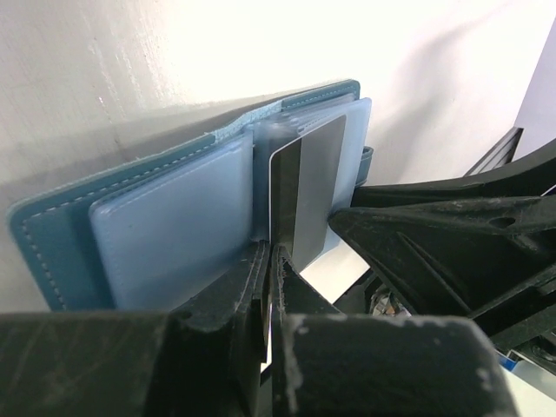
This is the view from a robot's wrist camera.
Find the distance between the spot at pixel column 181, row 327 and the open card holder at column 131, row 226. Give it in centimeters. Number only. 6.5
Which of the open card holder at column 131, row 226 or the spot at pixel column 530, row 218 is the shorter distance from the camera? open card holder at column 131, row 226
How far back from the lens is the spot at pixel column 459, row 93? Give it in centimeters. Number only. 28.3
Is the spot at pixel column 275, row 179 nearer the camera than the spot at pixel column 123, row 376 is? No.
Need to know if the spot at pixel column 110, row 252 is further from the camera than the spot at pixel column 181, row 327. Yes.
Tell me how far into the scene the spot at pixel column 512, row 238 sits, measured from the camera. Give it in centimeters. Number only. 14.5
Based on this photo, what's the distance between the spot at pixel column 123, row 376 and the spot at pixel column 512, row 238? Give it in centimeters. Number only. 16.1
